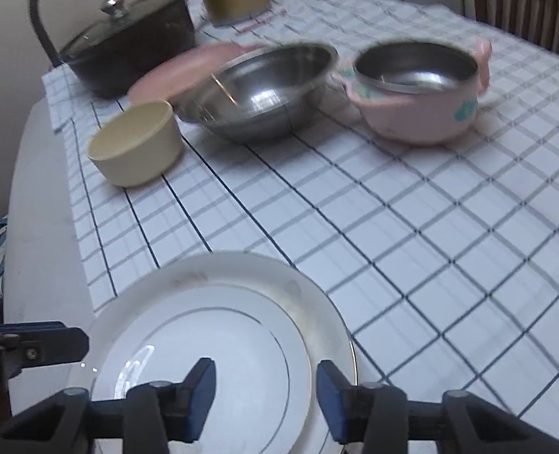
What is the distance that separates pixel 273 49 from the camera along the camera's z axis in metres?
0.468

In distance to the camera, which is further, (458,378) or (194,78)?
(194,78)

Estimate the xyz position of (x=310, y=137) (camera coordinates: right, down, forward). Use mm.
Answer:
(33, -95, 407)

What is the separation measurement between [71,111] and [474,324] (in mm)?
753

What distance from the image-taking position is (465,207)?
0.297 m

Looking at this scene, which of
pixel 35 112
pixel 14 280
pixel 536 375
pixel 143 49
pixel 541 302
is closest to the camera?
pixel 536 375

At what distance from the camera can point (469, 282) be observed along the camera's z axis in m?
0.252

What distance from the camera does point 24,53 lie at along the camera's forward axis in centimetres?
85.5

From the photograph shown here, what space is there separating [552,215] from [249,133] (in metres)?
0.293

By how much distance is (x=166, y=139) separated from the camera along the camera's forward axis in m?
0.407

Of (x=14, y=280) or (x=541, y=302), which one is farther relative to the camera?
(x=14, y=280)

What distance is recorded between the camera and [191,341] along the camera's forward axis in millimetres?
268

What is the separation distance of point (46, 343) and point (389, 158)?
0.317 m

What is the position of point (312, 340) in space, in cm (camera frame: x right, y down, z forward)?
(2.1, 6.9, 23.2)

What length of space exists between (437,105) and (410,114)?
0.026 m

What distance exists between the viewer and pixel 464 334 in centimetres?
22.8

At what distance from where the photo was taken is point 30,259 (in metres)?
0.406

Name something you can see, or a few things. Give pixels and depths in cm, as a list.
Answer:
- cream bowl (134,150): 38.6 cm
- steel bowl (261,92): 47.7 cm
- black lidded pot (132,41): 56.7 cm
- larger plate (317,302): 23.6 cm
- smaller plate (211,345): 26.2 cm
